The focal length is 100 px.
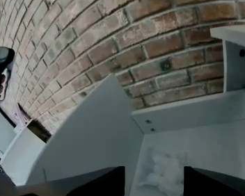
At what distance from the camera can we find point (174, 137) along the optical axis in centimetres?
21.6

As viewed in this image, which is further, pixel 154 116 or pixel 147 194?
pixel 154 116

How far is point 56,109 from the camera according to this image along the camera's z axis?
2.292ft

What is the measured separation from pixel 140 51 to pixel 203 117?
25.7 centimetres

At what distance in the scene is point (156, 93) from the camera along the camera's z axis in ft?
1.227

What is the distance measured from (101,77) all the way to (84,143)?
1.020 ft

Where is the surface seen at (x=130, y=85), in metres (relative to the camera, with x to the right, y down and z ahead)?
(0.029, -0.048, 0.396)

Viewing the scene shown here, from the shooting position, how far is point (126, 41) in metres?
0.313

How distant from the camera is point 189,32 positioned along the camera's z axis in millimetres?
230

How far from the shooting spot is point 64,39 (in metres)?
0.381

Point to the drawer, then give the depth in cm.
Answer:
(199,116), 18.1 cm

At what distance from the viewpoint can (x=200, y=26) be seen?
8.19 inches

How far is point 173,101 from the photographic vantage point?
0.365m

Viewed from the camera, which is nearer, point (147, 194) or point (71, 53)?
point (147, 194)

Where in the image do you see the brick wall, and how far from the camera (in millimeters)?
(136, 23), 273 millimeters

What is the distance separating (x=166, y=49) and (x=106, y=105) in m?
0.230

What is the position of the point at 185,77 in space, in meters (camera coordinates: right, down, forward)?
(0.197, -0.073, 0.300)

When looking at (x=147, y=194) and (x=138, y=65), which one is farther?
(x=138, y=65)

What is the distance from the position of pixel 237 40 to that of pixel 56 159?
25.1 centimetres
